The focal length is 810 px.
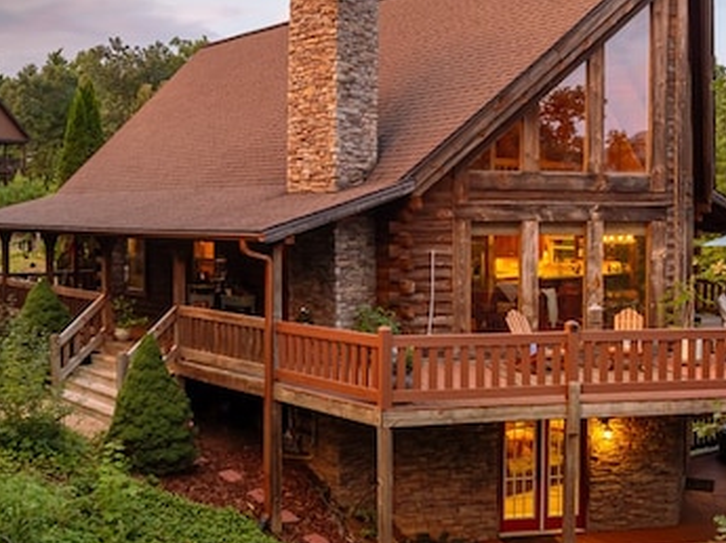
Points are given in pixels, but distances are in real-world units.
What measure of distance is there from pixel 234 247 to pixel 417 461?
18.8 feet

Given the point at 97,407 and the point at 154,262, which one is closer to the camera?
the point at 97,407

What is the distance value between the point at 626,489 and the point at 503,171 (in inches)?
228

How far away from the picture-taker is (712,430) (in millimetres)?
9056

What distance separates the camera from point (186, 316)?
1374 centimetres

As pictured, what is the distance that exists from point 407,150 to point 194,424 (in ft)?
19.5

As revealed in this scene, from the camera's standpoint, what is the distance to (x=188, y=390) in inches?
587

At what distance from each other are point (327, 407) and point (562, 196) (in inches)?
207

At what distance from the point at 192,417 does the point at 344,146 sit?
526 cm

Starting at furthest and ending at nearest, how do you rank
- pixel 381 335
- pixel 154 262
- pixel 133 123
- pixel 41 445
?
1. pixel 133 123
2. pixel 154 262
3. pixel 41 445
4. pixel 381 335

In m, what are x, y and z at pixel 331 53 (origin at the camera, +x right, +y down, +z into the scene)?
(-0.48, -3.44, 12.66)

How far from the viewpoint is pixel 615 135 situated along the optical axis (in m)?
13.3

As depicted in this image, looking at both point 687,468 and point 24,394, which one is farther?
point 687,468

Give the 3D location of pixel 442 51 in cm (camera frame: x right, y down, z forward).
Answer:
(151, -414, 1494)

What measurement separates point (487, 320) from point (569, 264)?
1.72 m

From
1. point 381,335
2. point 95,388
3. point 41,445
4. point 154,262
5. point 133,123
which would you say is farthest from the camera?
point 133,123

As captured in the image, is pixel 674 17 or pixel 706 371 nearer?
pixel 706 371

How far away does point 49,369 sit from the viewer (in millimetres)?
14713

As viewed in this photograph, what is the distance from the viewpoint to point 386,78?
15398mm

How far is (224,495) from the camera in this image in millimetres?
12204

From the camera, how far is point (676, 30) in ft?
43.8

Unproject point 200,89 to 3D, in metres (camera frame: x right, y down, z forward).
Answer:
(-4.18, -4.77, 21.28)

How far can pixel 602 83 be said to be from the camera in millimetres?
13012
